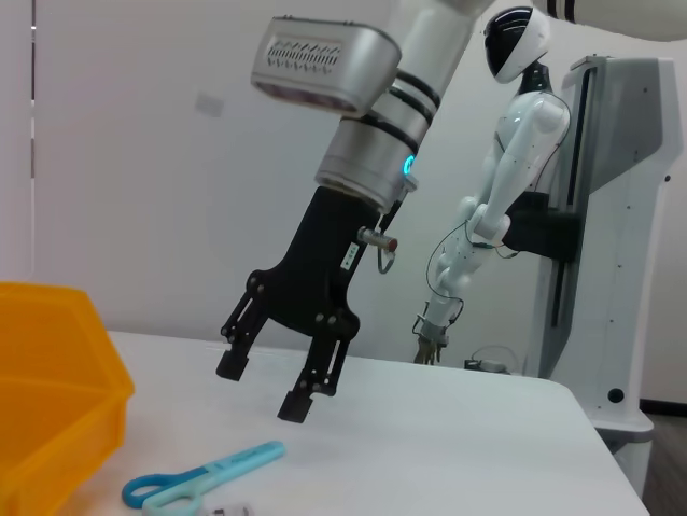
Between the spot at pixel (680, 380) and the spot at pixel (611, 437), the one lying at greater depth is the spot at pixel (680, 380).
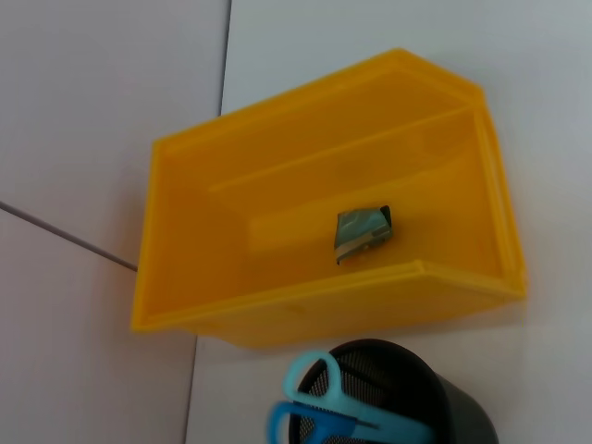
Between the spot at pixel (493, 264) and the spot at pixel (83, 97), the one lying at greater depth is the spot at pixel (83, 97).
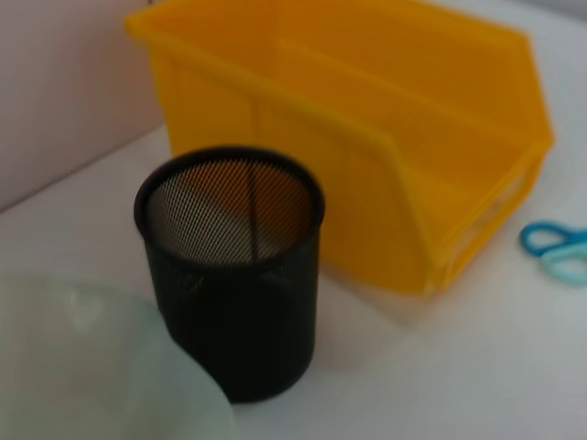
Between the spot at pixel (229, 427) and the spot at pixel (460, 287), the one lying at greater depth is the spot at pixel (460, 287).
